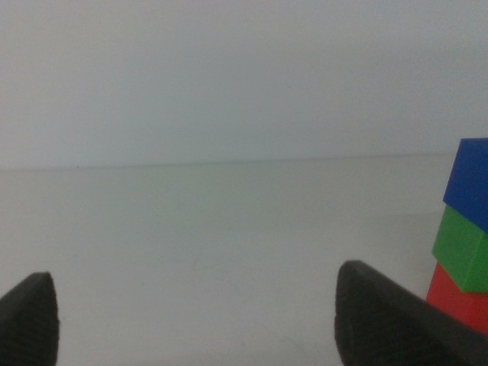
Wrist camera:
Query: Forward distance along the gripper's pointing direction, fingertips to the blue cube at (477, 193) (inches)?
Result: approximately 7.6 in
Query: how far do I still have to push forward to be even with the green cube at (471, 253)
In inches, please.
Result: approximately 7.0 in
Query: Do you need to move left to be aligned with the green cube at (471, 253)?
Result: no
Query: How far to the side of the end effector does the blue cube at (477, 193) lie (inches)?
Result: right: 7.8 in
